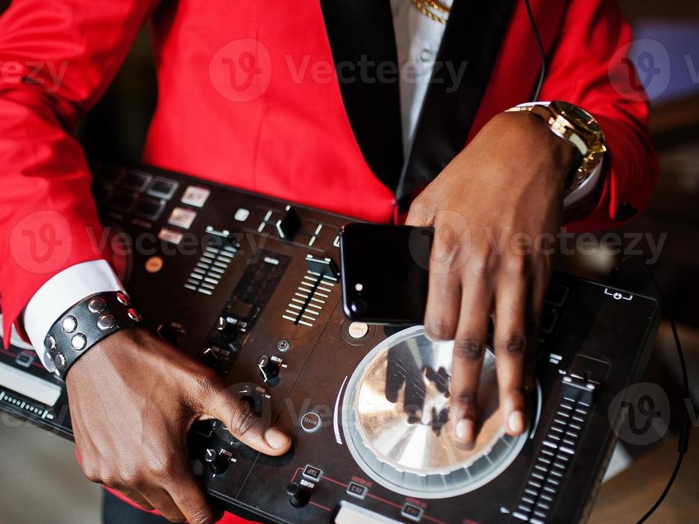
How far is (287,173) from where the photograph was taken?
0.82 metres

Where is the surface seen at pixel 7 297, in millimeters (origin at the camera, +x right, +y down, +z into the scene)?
(-316, 33, 694)

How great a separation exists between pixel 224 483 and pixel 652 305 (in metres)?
0.36

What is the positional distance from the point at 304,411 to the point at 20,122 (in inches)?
15.0

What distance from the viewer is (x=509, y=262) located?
1.90 ft

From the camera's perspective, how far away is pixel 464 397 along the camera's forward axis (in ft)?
1.85

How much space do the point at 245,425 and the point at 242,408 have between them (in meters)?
0.02

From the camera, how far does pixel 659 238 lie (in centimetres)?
173

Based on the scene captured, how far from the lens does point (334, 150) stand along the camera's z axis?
81 centimetres

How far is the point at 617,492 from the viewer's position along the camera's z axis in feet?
3.00

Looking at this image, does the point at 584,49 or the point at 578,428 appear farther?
the point at 584,49

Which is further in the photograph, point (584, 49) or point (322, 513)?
point (584, 49)

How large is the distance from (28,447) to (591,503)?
2.00 metres

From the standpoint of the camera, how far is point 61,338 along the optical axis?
0.65m

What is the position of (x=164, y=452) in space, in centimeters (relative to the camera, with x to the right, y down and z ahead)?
(-15, 15, 60)

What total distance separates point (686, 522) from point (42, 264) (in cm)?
73

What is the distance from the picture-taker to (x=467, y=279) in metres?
0.57

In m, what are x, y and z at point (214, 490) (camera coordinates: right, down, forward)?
(-0.11, 0.18, 0.61)

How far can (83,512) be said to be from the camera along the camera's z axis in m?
1.95

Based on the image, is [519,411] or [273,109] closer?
[519,411]

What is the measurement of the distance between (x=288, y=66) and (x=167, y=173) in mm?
175
